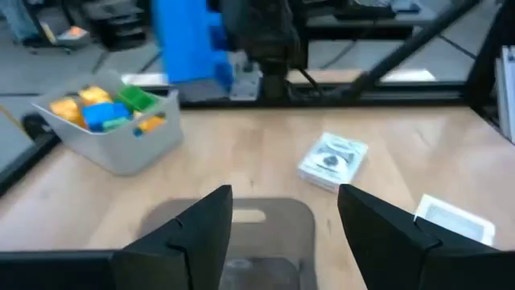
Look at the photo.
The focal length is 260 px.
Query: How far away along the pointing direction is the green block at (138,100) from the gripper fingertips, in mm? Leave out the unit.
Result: 319
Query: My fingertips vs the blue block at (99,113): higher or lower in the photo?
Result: lower
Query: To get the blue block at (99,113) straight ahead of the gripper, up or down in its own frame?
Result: down
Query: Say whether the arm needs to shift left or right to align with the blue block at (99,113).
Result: left
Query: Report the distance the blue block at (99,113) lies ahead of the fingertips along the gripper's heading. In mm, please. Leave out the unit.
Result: 275
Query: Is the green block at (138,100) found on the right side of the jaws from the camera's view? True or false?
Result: false
